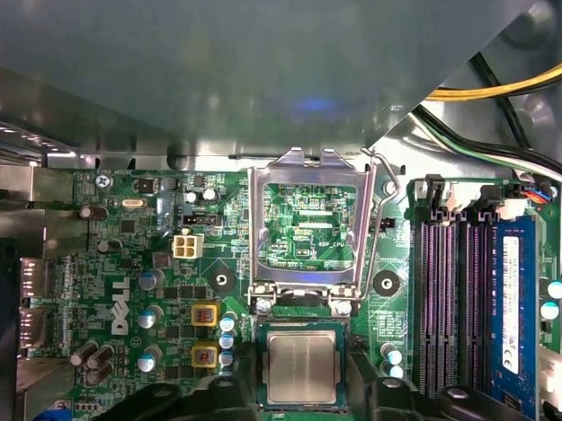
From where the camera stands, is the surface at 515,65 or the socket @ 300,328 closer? The socket @ 300,328.
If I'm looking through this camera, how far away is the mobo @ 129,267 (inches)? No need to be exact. 6 in.
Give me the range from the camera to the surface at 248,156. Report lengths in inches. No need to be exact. 7 in.
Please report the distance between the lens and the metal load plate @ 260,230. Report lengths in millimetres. 158 mm.
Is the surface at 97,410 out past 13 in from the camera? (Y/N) N.
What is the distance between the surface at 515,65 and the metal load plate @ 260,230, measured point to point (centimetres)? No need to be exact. 15 cm.
